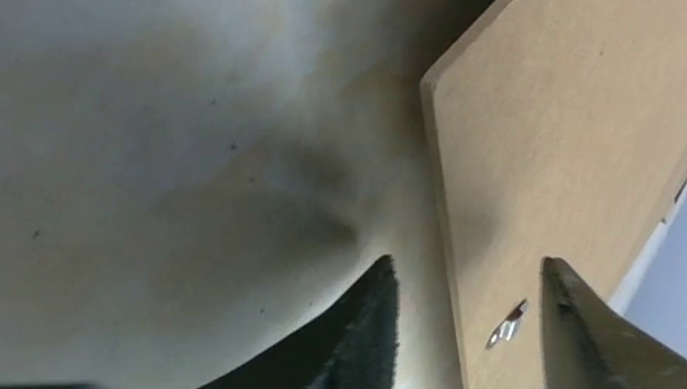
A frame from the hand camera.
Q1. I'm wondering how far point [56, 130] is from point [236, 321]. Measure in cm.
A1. About 5.6 centimeters, straight-line.

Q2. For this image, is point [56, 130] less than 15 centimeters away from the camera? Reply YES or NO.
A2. YES

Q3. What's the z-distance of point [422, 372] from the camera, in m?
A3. Close to 0.230 meters.

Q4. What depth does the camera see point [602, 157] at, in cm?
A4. Approximately 20.8 centimeters.

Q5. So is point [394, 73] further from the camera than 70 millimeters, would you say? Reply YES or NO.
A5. YES

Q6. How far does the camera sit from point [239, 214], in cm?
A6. Looks like 11.5 centimeters.

